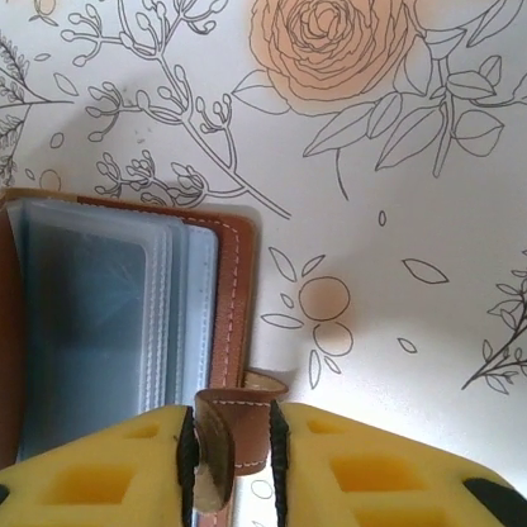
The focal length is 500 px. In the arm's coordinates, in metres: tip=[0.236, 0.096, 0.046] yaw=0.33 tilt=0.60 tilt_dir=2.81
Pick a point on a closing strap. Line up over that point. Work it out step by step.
Closing strap: at (242, 422)
Going straight down, the gripper lands at: (299, 366)
Offset right in the picture ≈ -0.007 m
Offset up in the picture ≈ -0.007 m
Picture right, in the arm's axes = (cos(yaw), sin(yaw)) = (cos(0.33), sin(0.33)) = (0.946, 0.324)
Picture up, in the arm's axes = (-sin(yaw), cos(yaw)) = (-0.324, 0.946)
Move = offset right × picture right + offset up × picture up = -0.007 × (0.946, 0.324) + (-0.007) × (-0.324, 0.946) = (-0.004, -0.009) m
Goal = tip + move = (0.236, 0.096) + (-0.004, -0.009) = (0.232, 0.087) m
Distance to move = √((-0.004)² + (-0.009)²) = 0.010 m
Already lined up (within 0.02 m)? 0.010 < 0.02, so yes
